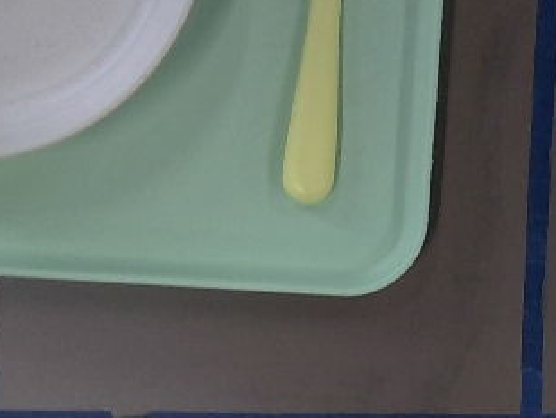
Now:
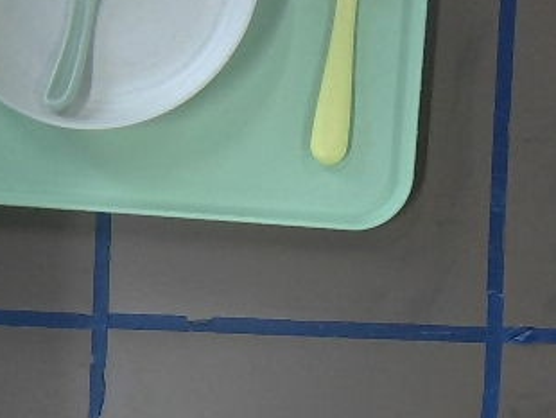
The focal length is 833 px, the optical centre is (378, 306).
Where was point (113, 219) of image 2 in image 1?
out of view
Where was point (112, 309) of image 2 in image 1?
[1, 405]
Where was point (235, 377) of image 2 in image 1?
out of view
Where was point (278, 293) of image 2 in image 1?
[240, 379]
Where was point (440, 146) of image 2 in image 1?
[459, 176]
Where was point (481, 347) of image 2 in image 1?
out of view
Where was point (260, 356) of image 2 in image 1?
out of view
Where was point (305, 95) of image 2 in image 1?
[272, 106]
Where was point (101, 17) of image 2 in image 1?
out of view
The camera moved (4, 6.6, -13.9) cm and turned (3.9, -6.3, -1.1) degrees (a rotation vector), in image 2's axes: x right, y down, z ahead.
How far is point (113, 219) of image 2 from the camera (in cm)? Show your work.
Same point in image 1: out of view, so can't triangulate
Depth by eye ~ 51.6 cm
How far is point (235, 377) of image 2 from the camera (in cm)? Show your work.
Same point in image 1: out of view, so can't triangulate
Depth by eye ~ 51.9 cm
